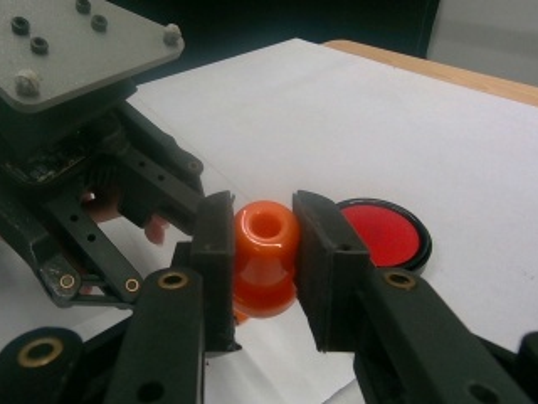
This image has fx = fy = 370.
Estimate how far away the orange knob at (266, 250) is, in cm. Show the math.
Physical size ~ 3.2 cm
Opposite edges: (264, 317), (268, 201)
Apparent size = sqrt((268 - 264)**2 + (317 - 201)**2) = 116 px
Distance from the camera = focal length * physical size / apparent size = 370 * 3.2 / 116 = 10.2 cm
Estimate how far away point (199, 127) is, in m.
0.389
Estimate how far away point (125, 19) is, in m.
0.112
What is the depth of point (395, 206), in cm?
24.1
